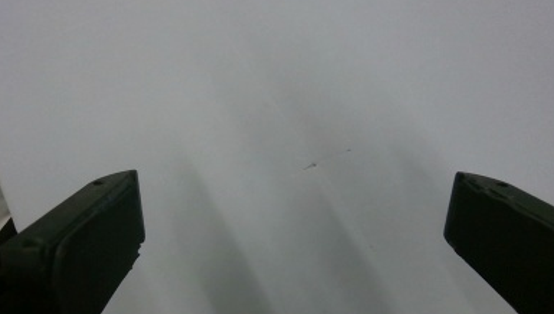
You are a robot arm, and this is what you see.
Which is farther from the spot the photo was taken from, point 528,310 or point 215,55?
Point 215,55.

For point 438,281 and point 527,20, which is farther from the camera?
Point 527,20.

distance from point 528,310 to point 215,55? Spell it out.
Fourteen centimetres.

Tell me the distance from the camera to point 538,58. Spell it out.
Sixteen centimetres.

Work out whether point 320,284 or point 186,38 is the more distant one.
Point 186,38.

